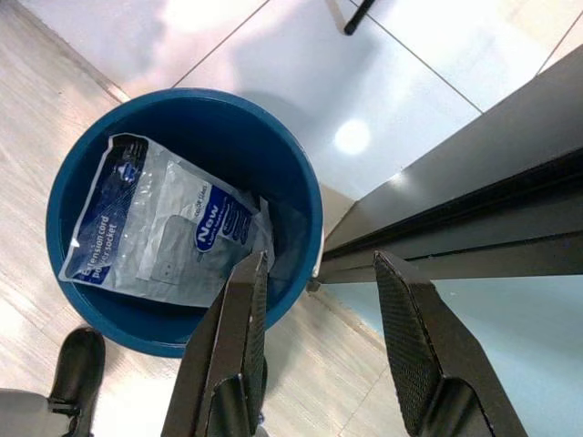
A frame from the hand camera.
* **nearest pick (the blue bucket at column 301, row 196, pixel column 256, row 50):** the blue bucket at column 301, row 196
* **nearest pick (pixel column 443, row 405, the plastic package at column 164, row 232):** pixel column 443, row 405
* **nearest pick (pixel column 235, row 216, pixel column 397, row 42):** pixel column 235, row 216
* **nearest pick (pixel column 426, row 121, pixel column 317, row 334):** pixel column 317, row 334
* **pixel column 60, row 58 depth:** 0.717 meters
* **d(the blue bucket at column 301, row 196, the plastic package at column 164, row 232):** 0.175 meters
